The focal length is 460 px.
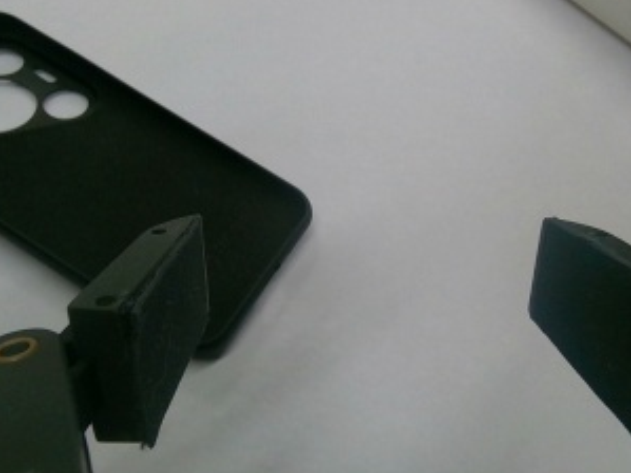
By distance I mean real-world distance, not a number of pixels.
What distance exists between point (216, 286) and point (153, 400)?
0.10 m

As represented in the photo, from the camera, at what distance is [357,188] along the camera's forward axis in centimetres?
20.8

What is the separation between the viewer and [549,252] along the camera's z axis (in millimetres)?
93

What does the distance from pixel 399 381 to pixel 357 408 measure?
0.02m

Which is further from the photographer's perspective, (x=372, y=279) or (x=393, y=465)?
(x=372, y=279)

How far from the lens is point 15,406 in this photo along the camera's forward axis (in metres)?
0.06

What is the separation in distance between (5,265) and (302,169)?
119mm

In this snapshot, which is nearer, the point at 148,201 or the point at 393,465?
the point at 393,465

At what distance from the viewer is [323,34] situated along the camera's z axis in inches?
10.27

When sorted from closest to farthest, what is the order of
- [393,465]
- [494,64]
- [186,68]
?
[393,465] → [186,68] → [494,64]

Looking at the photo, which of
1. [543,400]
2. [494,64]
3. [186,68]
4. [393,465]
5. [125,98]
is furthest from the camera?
[494,64]

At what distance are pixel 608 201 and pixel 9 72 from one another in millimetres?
295

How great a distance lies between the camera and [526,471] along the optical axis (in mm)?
158

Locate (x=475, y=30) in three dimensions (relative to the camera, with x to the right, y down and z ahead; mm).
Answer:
(105, -134, 296)

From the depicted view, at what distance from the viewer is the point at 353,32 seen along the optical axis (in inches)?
10.53

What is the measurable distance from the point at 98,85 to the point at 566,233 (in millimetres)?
196

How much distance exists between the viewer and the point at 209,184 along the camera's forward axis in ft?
0.62

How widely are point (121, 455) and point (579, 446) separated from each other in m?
0.16

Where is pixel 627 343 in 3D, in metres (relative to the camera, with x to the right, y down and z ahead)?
(0.051, 0.018, 0.074)

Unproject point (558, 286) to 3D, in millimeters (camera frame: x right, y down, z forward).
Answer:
(49, 10, 91)

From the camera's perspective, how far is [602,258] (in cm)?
7.9

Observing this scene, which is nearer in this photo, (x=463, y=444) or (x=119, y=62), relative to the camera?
(x=463, y=444)

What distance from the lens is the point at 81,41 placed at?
219 millimetres
